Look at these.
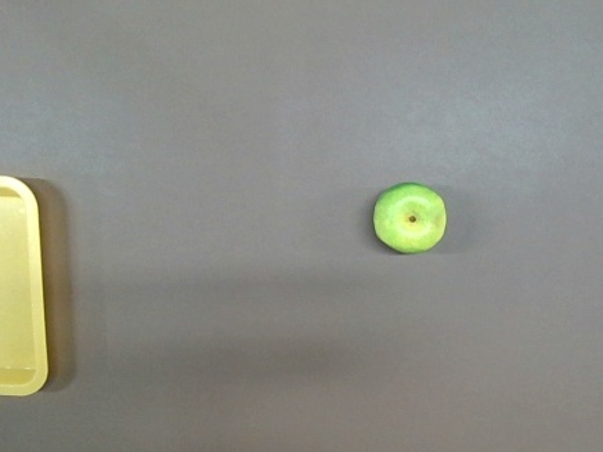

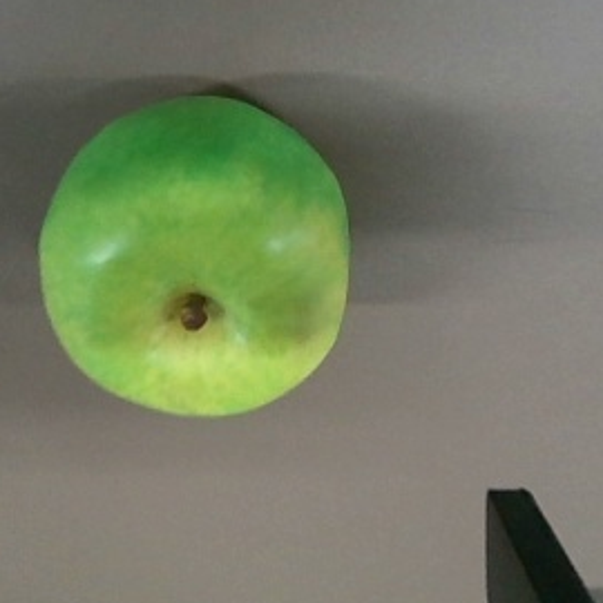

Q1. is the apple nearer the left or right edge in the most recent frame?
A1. left

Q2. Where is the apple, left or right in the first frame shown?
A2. right

